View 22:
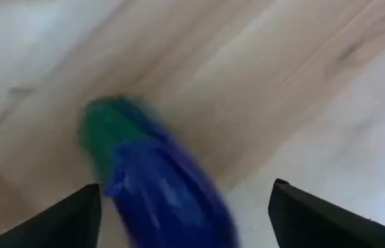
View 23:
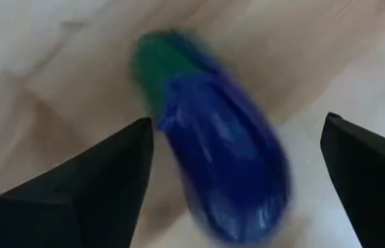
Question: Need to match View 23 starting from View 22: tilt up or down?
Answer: down

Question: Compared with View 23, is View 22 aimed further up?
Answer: yes

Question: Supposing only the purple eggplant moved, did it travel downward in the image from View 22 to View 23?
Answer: no

